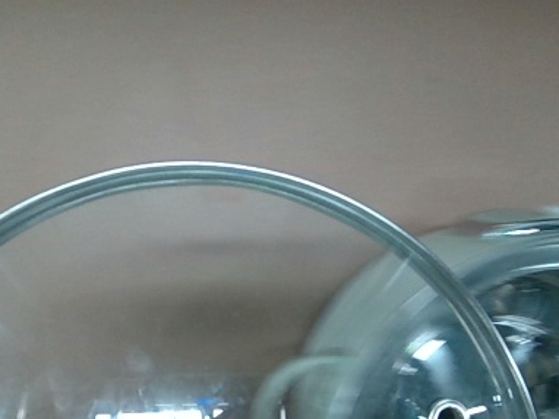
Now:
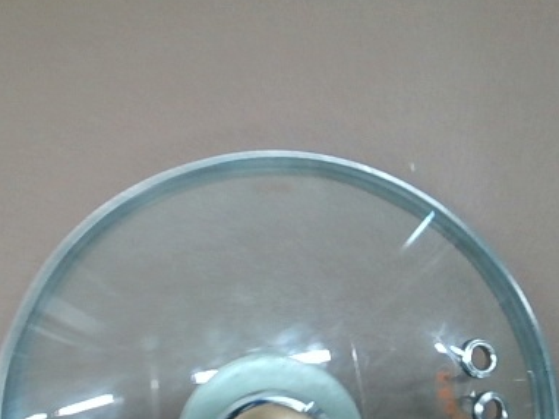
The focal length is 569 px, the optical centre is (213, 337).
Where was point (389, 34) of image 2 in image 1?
[3, 148]
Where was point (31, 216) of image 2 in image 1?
out of view
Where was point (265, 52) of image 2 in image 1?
out of view
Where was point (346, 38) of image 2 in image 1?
out of view
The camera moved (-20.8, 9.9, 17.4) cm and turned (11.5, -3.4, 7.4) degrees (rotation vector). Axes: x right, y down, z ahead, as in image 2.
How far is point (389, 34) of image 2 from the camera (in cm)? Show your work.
Same point in image 1: (3, 148)
Lens distortion: small
With the camera's turn undone = (3, 148) rotated by (-11.5, 3.4, -7.4) degrees = (34, 295)
Parallax in x = 34 − 389 = -355 px
Pixels from centre = 34 − 213 = -179 px
Depth = (focal length × move right − pixels from centre × move ahead) / parallax = (569 × (-20.8) − (-179) × 17.4) / (-355) = (-11835.2 − (-3114.6)) / (-355) = -8720.6 / (-355) = 24.6 cm
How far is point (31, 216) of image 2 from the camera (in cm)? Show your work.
Same point in image 1: out of view, so can't triangulate
Estimated depth ≈ 25.3 cm
